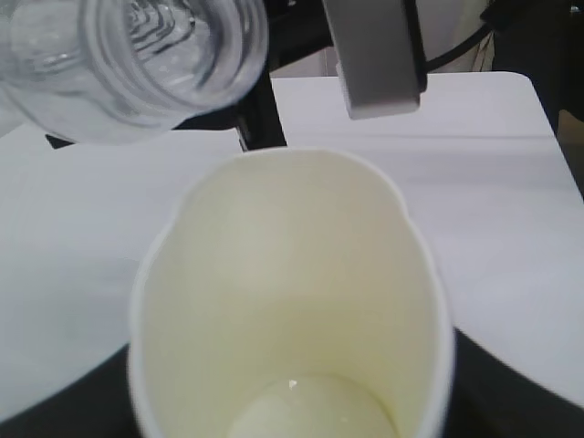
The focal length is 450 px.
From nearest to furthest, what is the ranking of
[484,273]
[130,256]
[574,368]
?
[574,368], [484,273], [130,256]

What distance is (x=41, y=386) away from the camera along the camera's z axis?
0.239 m

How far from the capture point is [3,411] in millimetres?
229

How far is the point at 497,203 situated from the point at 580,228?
0.176 ft

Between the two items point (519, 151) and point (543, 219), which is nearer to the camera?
point (543, 219)

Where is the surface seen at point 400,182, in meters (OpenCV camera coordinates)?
(0.088, -0.018, 0.364)

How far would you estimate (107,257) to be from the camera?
32.5cm

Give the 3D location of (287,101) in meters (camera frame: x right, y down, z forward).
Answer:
(-0.005, -0.121, 0.531)

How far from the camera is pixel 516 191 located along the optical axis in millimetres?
338

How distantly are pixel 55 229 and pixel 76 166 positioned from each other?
10.9 cm

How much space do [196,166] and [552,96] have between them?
82.1 centimetres

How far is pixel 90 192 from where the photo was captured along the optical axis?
1.321 ft

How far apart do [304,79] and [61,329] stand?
0.423 m

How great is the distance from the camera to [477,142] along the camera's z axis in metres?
0.403

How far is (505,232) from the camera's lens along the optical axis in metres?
0.303

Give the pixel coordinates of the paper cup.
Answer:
(292, 292)

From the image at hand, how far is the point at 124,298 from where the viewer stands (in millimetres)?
288

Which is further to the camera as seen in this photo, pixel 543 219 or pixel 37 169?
pixel 37 169
